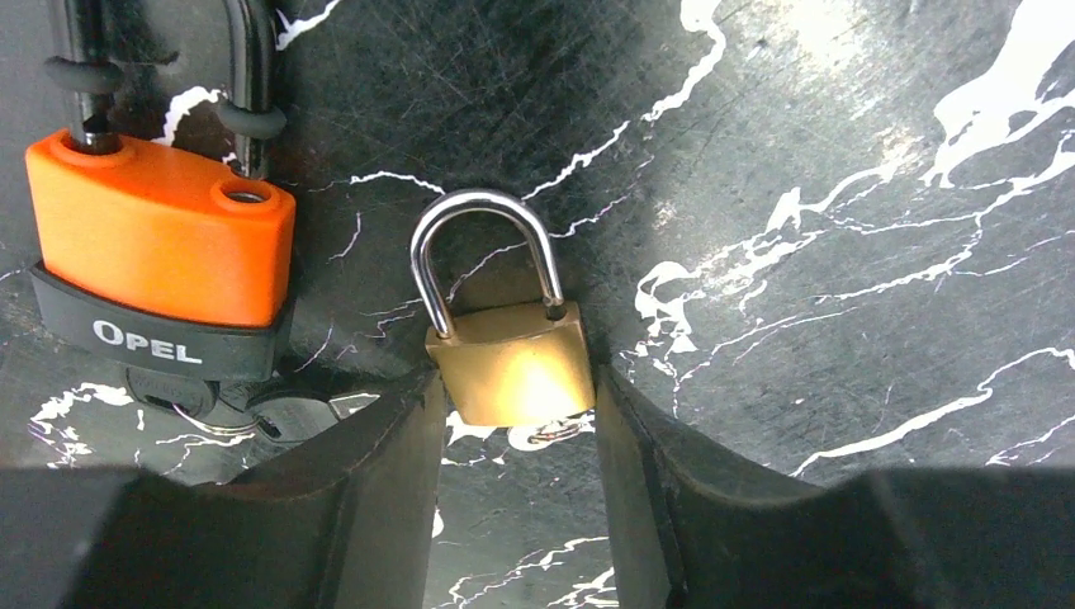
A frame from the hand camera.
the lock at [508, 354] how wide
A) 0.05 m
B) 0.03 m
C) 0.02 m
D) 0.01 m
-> B) 0.03 m
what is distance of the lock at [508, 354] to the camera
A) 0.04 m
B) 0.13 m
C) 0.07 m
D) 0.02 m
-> B) 0.13 m
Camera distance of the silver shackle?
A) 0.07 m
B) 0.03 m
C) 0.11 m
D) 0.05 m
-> C) 0.11 m
